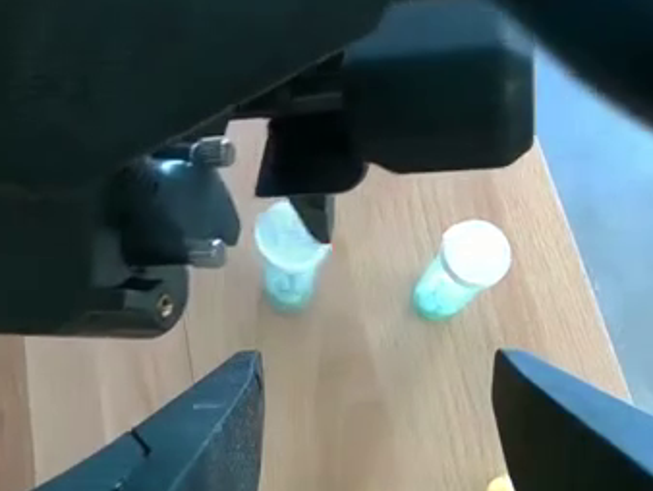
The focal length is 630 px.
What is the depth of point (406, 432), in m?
0.28
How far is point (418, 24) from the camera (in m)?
0.13
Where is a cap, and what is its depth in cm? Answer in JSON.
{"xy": [474, 238], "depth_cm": 24.3}
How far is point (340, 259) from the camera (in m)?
0.30
